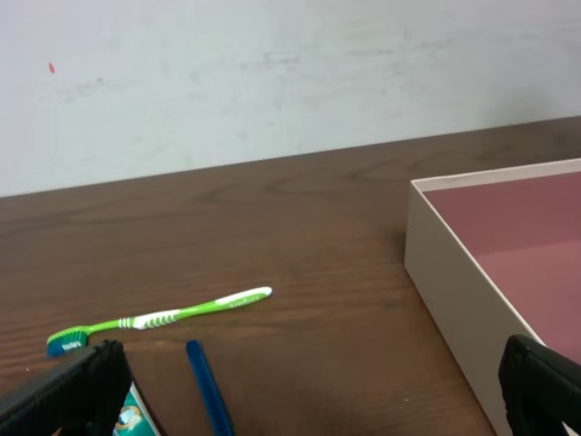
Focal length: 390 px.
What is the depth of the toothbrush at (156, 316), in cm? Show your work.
Real size: about 18.0 cm
Endpoints: (48, 346), (265, 287)
Size in pixels = sqrt((265 - 48)^2 + (346 - 287)^2) = 225 px
Distance = focal length * real size / size in pixels = 390 * 18.0 / 225 = 31.2 cm
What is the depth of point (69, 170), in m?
0.57
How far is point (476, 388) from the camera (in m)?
0.25
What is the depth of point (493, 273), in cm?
35.8
